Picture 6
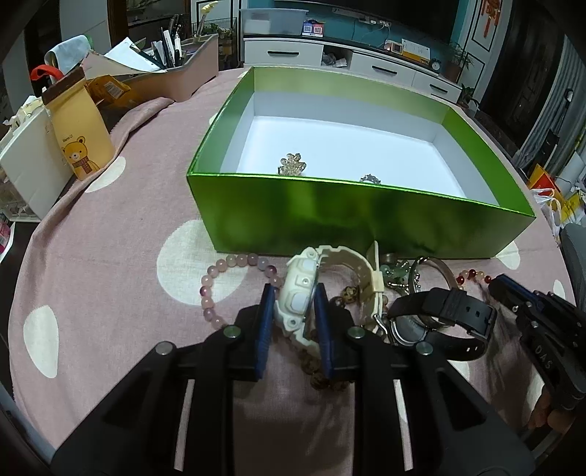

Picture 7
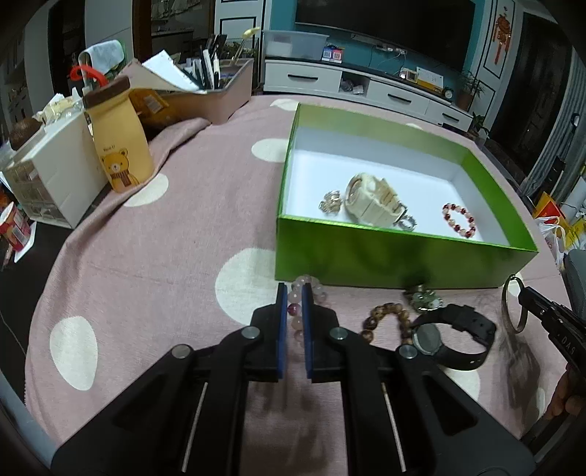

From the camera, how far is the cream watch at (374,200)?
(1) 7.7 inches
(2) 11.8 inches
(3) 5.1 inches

1

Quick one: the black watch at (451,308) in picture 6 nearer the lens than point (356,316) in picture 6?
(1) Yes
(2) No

1

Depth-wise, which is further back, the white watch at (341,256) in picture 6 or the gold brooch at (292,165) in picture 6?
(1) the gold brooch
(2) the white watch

1

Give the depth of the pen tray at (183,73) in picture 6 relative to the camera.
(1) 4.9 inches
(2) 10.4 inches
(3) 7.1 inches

2

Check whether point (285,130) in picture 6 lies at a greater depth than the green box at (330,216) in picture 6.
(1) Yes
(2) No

1

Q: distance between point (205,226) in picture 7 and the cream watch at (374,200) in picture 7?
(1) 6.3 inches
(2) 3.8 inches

1

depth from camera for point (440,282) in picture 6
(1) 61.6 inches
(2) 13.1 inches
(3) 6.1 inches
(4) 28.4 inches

3

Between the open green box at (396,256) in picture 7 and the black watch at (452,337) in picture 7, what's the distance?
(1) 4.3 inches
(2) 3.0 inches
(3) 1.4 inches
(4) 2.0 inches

1

